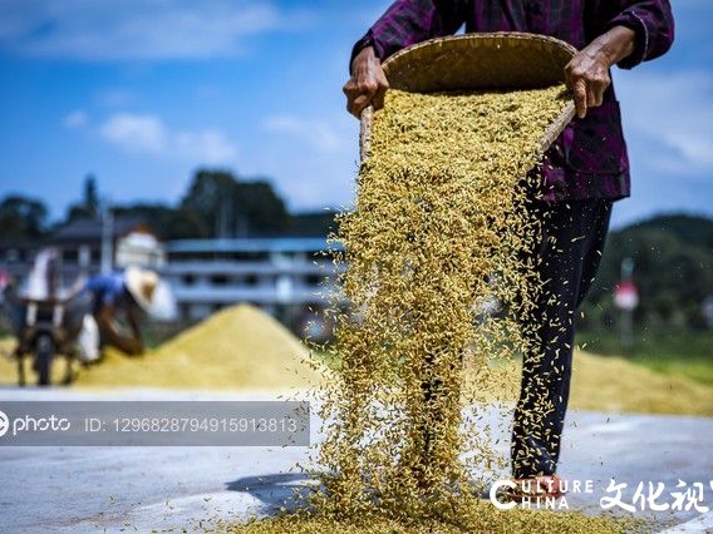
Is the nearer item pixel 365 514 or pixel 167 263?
pixel 365 514

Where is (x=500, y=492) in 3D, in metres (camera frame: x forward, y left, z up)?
(3.11, -0.46, -0.73)

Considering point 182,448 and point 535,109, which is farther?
point 182,448

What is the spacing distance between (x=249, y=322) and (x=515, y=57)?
391 inches

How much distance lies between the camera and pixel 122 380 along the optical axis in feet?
34.1

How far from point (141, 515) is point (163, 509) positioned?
107 mm

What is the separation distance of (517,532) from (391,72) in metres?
1.56

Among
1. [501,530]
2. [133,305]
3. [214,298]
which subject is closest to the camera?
[501,530]

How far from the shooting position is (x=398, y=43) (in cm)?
329

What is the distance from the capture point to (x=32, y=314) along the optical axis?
10.4 m

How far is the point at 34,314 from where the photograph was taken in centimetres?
1044

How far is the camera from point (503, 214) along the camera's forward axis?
274 cm

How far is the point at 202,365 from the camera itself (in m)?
11.5

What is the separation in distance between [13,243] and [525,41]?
75031 mm

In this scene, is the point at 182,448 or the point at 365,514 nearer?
the point at 365,514

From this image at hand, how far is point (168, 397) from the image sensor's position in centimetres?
819

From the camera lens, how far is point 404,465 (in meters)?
2.68

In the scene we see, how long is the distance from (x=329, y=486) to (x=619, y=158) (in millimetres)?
1431

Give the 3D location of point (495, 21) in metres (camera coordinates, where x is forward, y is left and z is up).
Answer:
(3.36, -0.48, 0.85)

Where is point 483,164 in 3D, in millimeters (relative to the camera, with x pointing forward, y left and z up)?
(2792, -368, 296)

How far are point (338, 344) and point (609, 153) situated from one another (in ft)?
3.78

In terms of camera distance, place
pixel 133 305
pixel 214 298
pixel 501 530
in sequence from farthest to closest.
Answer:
pixel 214 298 > pixel 133 305 > pixel 501 530

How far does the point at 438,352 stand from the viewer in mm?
2648
